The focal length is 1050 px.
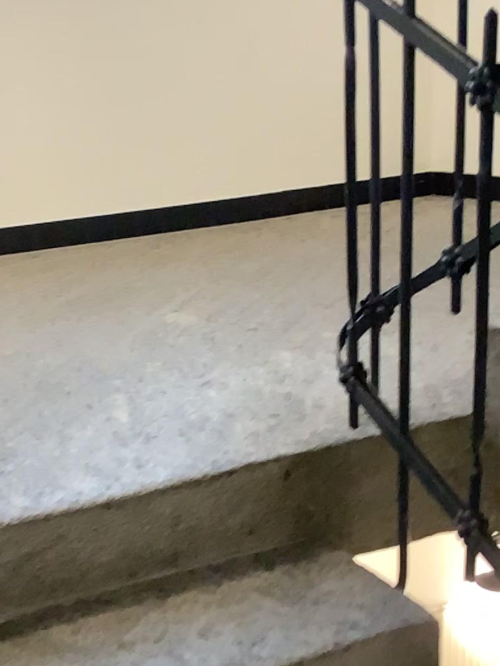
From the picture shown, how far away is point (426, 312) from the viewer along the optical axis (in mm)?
2264

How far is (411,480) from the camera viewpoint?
66.7 inches

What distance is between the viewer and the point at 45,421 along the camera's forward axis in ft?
5.97

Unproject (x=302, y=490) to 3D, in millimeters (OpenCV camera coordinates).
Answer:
(83, 247, 1648)

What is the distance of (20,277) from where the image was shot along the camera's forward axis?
10.4 feet

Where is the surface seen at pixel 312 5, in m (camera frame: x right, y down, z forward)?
(0.22, -1.18, 3.96)

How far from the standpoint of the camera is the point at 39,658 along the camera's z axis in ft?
4.37

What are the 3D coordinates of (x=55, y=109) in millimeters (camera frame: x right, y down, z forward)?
(-665, -760, 3605)

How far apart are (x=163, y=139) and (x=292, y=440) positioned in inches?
92.4

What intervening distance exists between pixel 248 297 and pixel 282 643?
1.44 m

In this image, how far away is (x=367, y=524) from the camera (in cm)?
171

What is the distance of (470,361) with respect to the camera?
1472mm

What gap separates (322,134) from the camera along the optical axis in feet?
13.3

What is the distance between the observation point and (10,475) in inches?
62.1
